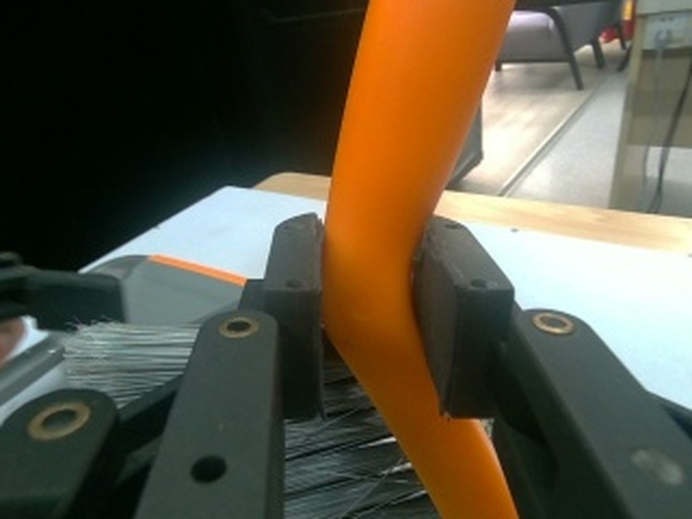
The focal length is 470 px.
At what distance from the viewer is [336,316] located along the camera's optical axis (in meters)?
0.095

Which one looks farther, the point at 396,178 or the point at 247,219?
the point at 247,219

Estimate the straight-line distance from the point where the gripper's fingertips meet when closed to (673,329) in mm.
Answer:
292

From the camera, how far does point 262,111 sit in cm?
144.3

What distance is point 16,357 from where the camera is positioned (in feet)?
1.111

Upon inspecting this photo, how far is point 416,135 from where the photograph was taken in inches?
3.17

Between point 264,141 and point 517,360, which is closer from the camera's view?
point 517,360

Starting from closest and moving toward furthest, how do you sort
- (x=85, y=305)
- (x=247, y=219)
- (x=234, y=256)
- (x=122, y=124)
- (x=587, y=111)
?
1. (x=85, y=305)
2. (x=234, y=256)
3. (x=247, y=219)
4. (x=122, y=124)
5. (x=587, y=111)

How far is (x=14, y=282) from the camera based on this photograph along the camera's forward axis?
175 mm

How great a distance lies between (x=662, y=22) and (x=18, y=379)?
1570mm

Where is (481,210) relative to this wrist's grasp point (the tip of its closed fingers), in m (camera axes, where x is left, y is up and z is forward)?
(-0.142, 0.060, 0.406)

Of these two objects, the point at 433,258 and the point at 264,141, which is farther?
the point at 264,141

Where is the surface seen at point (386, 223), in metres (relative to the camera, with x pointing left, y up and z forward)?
(-0.007, 0.006, 0.085)

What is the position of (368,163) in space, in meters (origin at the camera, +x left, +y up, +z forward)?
(-0.004, 0.017, 0.082)

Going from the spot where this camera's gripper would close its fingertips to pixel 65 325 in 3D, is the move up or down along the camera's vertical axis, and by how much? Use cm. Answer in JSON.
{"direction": "down", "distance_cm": 2.1}

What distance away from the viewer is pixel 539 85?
3.328 m

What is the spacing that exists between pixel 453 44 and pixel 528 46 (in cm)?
374.7

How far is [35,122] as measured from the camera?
1.040 metres

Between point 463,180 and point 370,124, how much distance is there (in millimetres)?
2116

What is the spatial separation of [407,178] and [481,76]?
2.1cm

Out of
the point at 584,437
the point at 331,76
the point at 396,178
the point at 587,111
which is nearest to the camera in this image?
the point at 584,437

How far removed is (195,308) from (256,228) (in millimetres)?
147

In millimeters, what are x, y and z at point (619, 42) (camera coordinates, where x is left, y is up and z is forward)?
(-2200, 1751, 3822)

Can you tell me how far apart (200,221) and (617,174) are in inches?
54.40

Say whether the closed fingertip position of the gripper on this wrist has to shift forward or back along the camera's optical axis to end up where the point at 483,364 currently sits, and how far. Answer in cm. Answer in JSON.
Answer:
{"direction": "back", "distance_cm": 3.4}

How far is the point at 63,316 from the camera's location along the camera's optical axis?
189mm

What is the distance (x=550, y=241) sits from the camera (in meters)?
0.422
